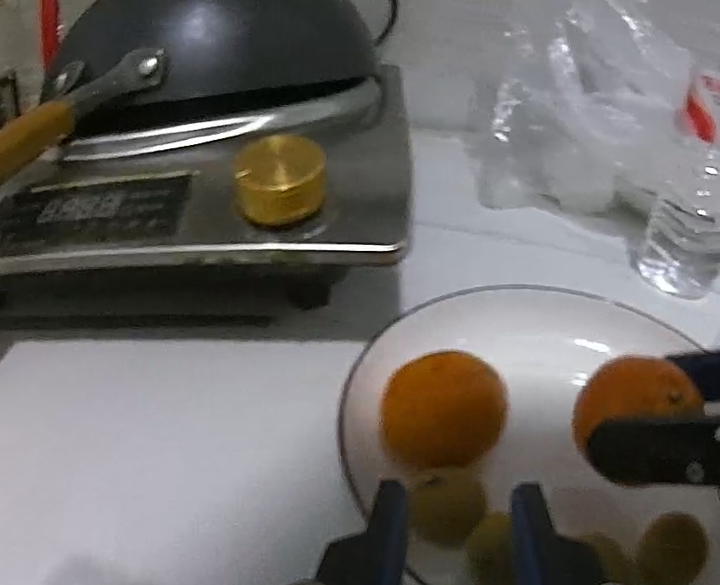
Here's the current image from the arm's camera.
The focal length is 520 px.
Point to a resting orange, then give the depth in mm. (445, 409), 161 mm
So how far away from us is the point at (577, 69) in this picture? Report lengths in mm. 338 mm
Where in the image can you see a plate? (542, 337)
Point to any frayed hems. can't see any frayed hems
